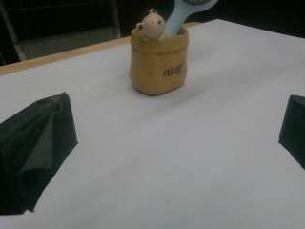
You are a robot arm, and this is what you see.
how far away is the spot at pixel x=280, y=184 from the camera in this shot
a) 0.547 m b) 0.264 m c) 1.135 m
b
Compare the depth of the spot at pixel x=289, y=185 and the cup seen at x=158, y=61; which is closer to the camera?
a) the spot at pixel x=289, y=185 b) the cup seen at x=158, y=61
a
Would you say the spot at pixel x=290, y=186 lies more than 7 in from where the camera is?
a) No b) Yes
b
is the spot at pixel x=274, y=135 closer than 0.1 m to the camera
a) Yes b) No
b
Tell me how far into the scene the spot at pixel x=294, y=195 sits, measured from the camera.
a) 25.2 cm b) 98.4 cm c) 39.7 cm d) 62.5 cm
a
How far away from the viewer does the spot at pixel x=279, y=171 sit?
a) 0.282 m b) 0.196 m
a
